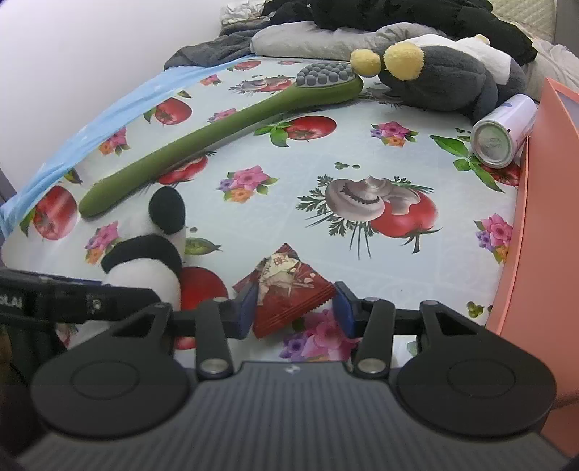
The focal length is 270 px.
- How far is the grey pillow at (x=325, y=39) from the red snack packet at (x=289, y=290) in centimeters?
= 64
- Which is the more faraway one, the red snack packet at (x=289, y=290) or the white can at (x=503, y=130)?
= white can
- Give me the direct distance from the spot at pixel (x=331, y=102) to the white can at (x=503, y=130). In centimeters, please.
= 24
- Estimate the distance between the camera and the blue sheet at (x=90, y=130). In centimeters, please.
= 51
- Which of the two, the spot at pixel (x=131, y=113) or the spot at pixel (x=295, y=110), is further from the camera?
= spot at pixel (x=131, y=113)
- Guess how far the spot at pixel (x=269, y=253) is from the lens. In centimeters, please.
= 21
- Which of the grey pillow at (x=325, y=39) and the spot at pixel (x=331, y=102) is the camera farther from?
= grey pillow at (x=325, y=39)
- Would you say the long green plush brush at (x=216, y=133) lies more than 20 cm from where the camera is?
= yep
